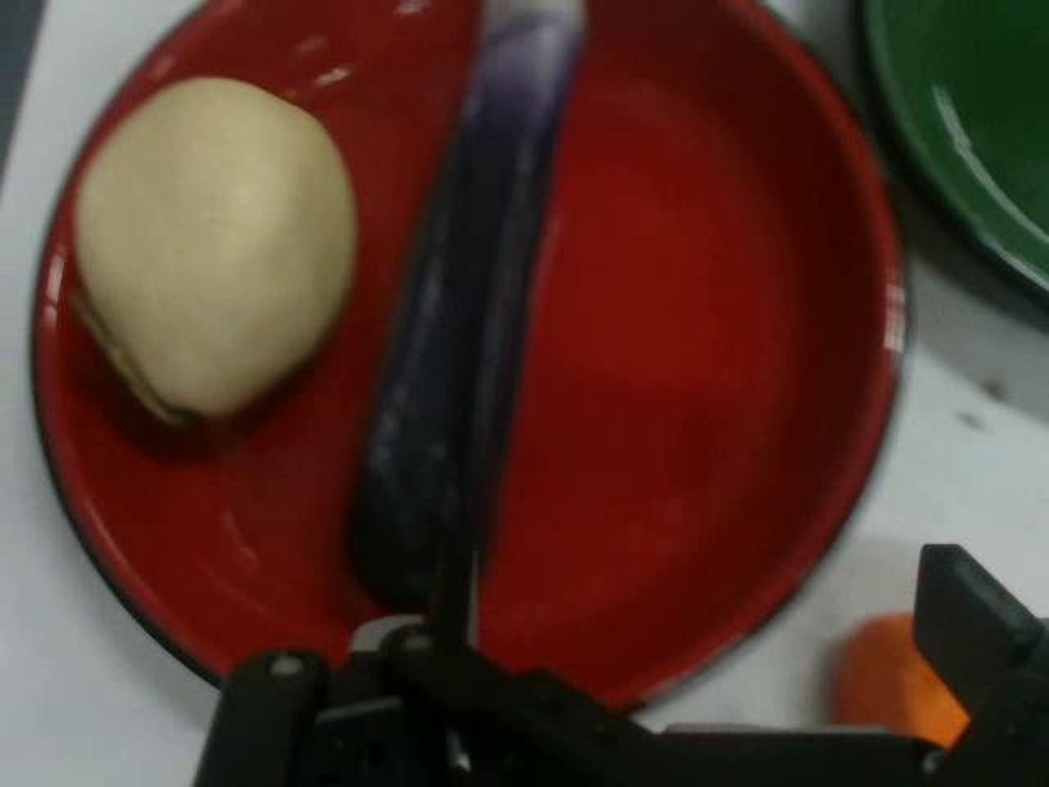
Coming at the eggplant from the same side as the potato: is that the left or right in the camera image?
left
If you stood in front of the camera, facing it, which way, right or left, would you turn your head to look straight at the red plate at (705,330)?
left
If I poke the left side of the potato, as seen in the image, does it move closer to the eggplant?
yes
Starting at the middle of the photo, does the path to the red plate at (705,330) head away from or towards the left border?
away from
